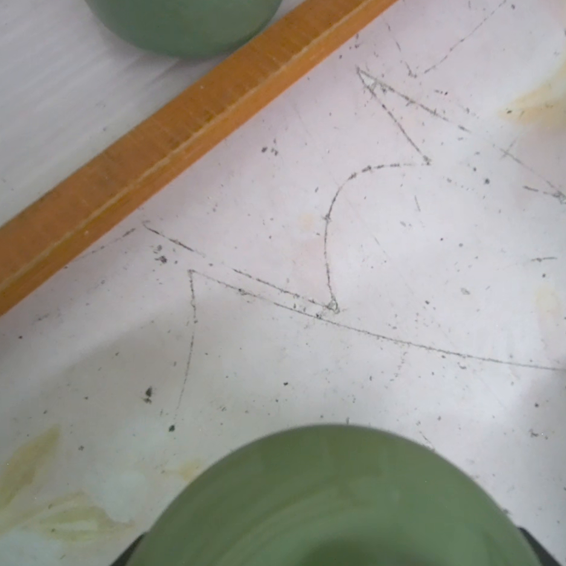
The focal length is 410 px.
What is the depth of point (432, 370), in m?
0.15
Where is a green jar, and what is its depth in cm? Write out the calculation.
Position in the image: (179, 13)
Edges: (96, 14), (273, 14)
Size in pixels = 273 - 96 = 177 px
Physical size ≈ 6.1 cm
Distance from the camera = focal length · physical size / size in pixels = 410 · 6.1 / 177 = 14.1 cm
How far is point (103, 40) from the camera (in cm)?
15.8
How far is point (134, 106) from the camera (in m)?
0.15
